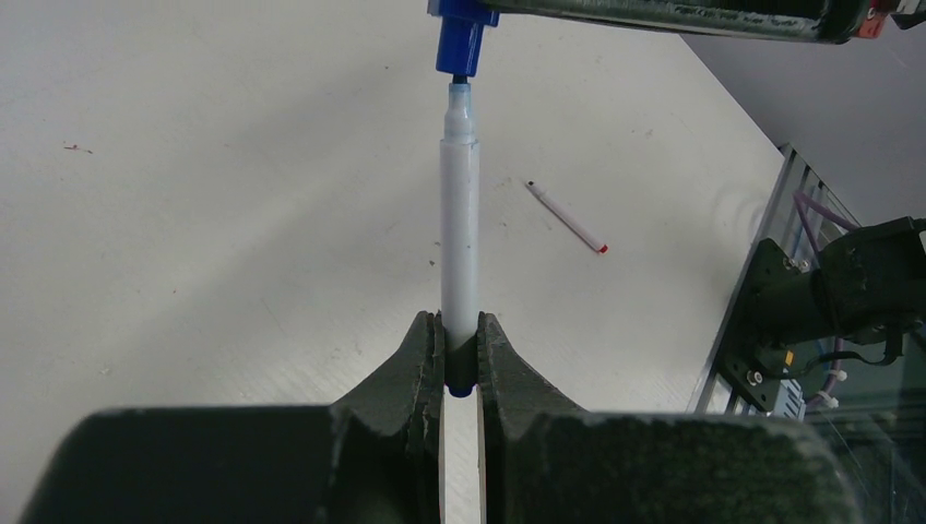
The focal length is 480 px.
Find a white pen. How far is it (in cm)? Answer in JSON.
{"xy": [560, 212], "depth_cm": 39.2}
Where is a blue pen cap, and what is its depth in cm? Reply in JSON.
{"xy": [458, 49], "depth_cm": 10.1}
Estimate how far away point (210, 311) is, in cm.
25.1
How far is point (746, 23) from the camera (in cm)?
10.3
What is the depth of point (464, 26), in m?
0.098
